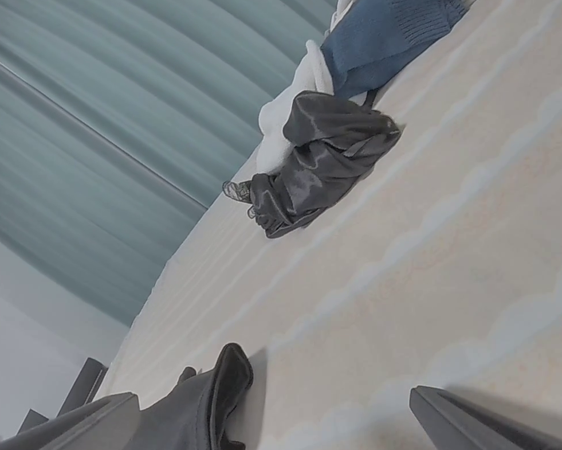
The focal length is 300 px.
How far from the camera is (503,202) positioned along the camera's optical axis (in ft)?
0.39

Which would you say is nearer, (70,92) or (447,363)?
(447,363)

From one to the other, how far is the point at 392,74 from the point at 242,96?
1319mm

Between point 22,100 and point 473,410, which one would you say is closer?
point 473,410

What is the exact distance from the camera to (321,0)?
4.105 feet

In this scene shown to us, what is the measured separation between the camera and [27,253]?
2149 millimetres

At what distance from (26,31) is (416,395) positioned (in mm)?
2335

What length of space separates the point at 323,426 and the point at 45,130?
2.28m

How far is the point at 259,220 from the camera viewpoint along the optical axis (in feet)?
1.19

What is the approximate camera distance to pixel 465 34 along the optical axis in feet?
0.80

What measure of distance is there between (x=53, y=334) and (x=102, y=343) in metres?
0.45

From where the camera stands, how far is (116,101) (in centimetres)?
152.3

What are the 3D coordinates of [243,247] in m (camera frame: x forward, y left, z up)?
(0.445, 0.057, -0.034)

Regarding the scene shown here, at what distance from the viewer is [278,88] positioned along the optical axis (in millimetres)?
1478

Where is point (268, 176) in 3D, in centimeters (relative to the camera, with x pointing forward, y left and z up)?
(35.8, 1.5, 5.9)

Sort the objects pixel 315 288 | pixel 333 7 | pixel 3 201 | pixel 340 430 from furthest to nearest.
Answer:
pixel 3 201
pixel 333 7
pixel 315 288
pixel 340 430

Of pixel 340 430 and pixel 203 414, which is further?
pixel 203 414

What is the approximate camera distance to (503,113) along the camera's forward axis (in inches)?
5.75

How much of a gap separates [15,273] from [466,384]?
3152mm

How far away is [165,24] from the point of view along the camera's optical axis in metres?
1.32

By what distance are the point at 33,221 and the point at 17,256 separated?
1.849ft

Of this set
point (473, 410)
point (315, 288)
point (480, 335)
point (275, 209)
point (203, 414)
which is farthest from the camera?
point (275, 209)

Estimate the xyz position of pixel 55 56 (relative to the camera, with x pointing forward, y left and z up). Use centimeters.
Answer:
(136.1, 131.4, 103.0)
